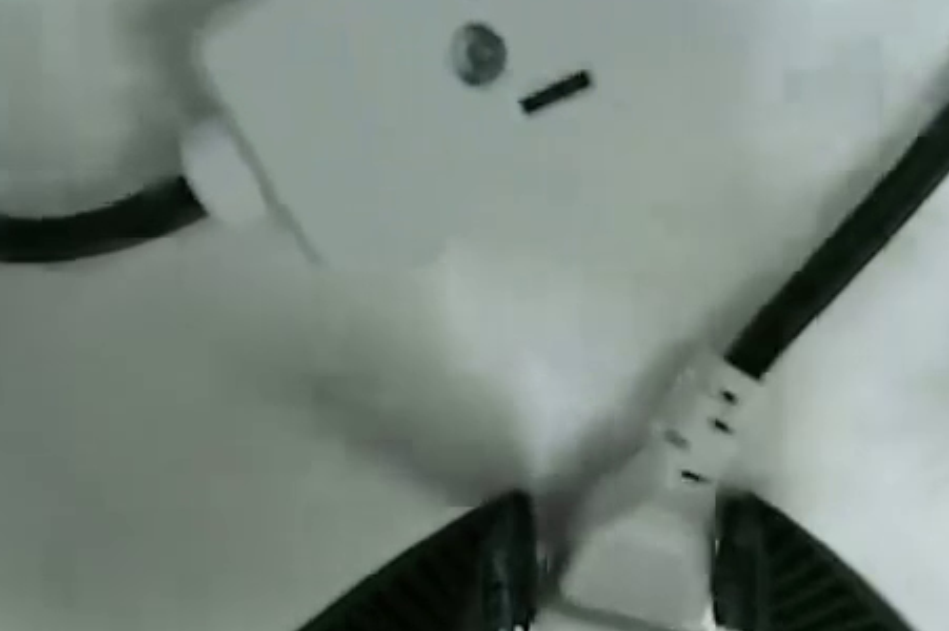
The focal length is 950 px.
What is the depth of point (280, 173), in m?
0.10
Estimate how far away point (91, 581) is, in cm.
13.0
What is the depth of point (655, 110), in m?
0.10
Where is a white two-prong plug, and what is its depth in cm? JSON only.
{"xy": [634, 583], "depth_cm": 12.3}
